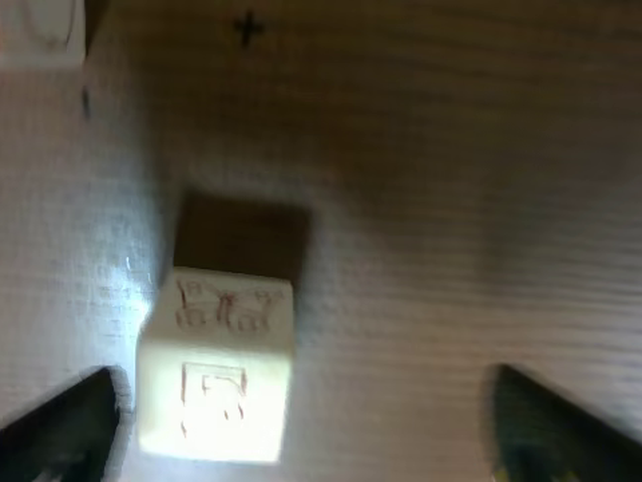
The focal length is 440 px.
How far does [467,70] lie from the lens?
0.313 feet

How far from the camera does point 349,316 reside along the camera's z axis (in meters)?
0.116

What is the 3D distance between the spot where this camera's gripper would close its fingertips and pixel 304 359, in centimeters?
2.6

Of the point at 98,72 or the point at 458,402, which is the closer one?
the point at 98,72

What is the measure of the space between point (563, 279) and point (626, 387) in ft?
0.152

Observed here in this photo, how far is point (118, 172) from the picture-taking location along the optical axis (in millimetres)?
97

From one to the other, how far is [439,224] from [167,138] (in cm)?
6.7

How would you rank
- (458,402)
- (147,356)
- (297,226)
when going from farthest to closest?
(458,402), (297,226), (147,356)

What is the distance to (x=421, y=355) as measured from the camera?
12.3 centimetres

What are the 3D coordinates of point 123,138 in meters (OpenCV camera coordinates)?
(-0.044, -0.023, 0.094)

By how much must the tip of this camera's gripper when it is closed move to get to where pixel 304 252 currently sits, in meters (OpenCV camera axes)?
(0.001, -0.032, 0.013)

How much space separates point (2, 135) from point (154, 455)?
99 millimetres

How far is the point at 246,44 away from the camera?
0.089 meters

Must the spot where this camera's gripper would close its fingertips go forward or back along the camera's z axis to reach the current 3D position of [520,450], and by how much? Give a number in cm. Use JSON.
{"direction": "back", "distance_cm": 1.9}

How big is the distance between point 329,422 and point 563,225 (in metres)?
0.084

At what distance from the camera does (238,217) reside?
4.07 inches

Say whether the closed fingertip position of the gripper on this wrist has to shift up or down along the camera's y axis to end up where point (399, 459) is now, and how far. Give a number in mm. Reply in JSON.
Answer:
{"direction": "down", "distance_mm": 35}

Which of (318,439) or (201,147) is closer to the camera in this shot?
(201,147)

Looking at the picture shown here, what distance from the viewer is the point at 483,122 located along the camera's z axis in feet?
0.328

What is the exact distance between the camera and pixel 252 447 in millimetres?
91

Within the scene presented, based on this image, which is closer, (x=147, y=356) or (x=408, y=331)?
(x=147, y=356)

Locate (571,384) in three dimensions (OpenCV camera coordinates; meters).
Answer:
(0.074, 0.043, 0.132)

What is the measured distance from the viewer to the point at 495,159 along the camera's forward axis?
0.104m

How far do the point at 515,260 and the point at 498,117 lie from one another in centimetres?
3.7

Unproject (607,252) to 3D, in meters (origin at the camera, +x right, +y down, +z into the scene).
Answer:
(0.074, 0.003, 0.116)

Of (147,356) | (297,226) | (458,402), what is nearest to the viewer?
(147,356)

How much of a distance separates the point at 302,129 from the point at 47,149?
57 mm
